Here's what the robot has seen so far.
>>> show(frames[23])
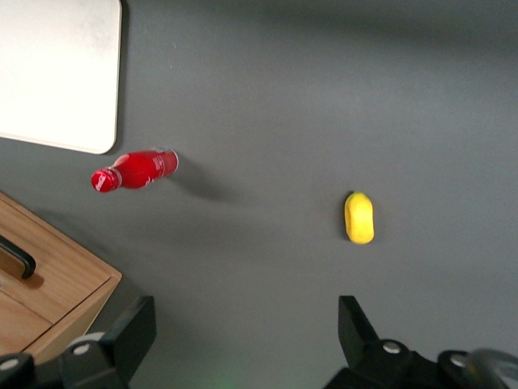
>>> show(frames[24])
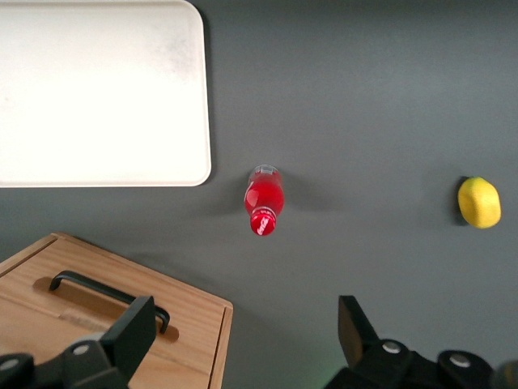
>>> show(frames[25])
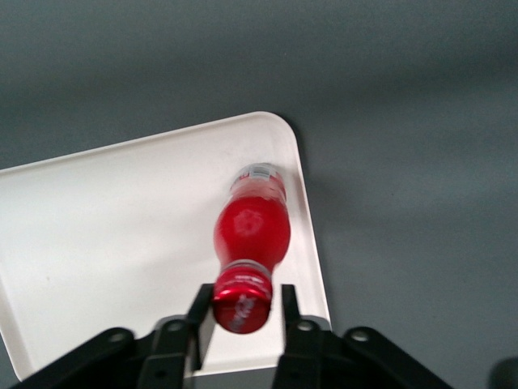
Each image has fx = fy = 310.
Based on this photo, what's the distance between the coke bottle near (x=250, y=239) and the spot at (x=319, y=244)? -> about 6.3 inches
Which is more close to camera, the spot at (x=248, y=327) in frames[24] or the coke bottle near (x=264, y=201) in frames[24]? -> the coke bottle near (x=264, y=201) in frames[24]
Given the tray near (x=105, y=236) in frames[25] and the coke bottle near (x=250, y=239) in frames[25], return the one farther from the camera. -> the tray
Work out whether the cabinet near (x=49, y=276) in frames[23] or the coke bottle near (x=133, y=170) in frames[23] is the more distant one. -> the cabinet
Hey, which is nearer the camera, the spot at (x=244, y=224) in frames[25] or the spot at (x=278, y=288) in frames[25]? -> the spot at (x=244, y=224) in frames[25]
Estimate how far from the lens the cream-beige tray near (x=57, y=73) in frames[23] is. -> about 20.4 inches
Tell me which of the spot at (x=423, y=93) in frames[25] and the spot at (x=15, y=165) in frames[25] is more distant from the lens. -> the spot at (x=15, y=165) in frames[25]
